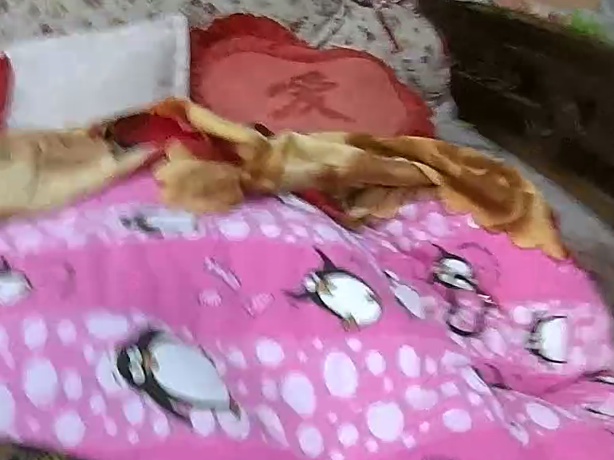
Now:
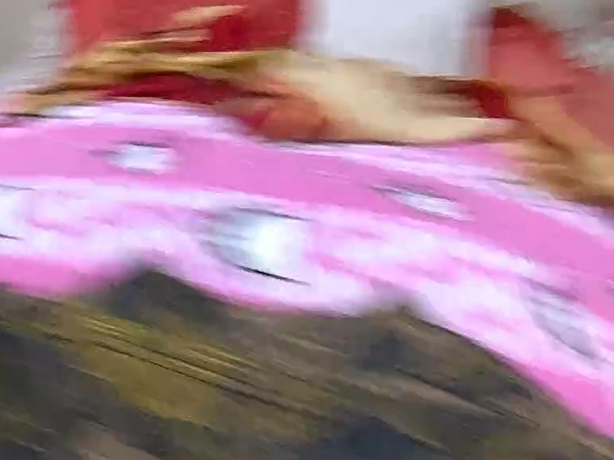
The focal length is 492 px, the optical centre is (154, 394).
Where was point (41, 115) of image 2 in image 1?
out of view
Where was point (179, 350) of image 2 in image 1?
out of view
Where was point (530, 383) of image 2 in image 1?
out of view
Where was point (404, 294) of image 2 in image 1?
out of view
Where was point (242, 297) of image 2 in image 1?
out of view
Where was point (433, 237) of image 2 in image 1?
out of view
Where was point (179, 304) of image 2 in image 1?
out of view
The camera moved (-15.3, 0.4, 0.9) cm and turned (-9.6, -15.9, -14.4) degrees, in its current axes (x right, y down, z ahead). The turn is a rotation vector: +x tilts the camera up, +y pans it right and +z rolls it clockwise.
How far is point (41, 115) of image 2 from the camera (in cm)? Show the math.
In image 1: out of view, so can't triangulate
Depth ≈ 37.1 cm
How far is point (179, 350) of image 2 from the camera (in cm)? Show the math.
In image 1: out of view, so can't triangulate
Depth ≈ 23.9 cm
